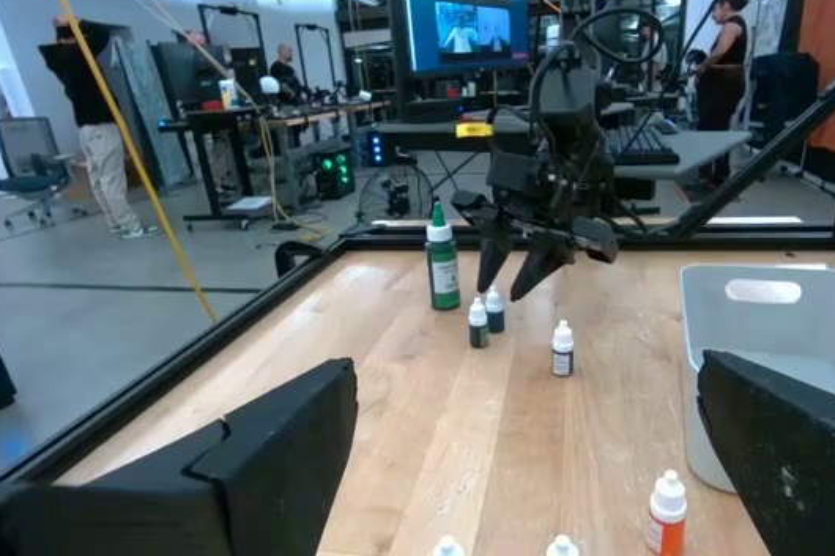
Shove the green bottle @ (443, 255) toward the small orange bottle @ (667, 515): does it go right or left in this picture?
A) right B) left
A) right
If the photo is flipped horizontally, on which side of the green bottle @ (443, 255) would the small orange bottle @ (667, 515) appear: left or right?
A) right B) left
B) left
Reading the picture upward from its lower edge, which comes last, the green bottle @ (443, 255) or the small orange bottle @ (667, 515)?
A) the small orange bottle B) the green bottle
B) the green bottle
